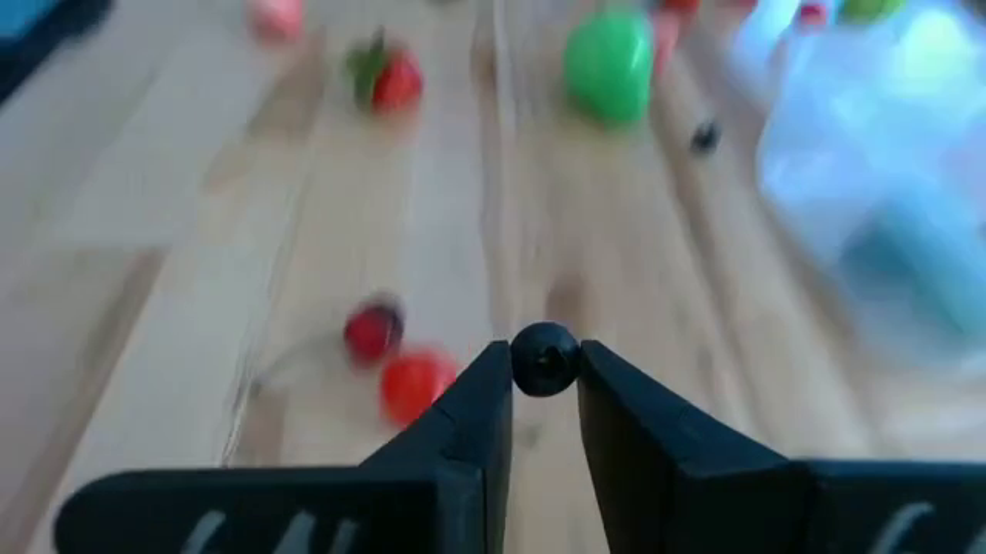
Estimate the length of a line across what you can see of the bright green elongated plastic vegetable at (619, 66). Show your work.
Physical size ≈ 4.7 cm
Edges: (564, 66), (652, 66)
Apparent size = 652 - 564 = 88 px
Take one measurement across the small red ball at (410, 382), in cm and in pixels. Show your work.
Physical size ≈ 2.5 cm
Edges: (384, 409), (442, 351)
Apparent size = √((442 - 384)² + (409 - 351)²) = 82 px
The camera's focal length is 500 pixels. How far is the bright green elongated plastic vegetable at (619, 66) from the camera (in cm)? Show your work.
Depth = focal length × physical size / apparent size = 500 × 4.7 / 88 = 26.7 cm
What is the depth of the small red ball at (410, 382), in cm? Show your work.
Depth = focal length × physical size / apparent size = 500 × 2.5 / 82 = 15.2 cm
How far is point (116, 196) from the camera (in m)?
0.205
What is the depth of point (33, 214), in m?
0.194
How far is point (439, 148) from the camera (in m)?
0.251
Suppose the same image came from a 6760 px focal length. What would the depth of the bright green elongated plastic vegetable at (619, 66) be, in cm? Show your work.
Depth = focal length × physical size / apparent size = 6760 × 4.7 / 88 = 361.0 cm
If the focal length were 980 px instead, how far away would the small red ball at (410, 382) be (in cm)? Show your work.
Depth = focal length × physical size / apparent size = 980 × 2.5 / 82 = 29.9 cm
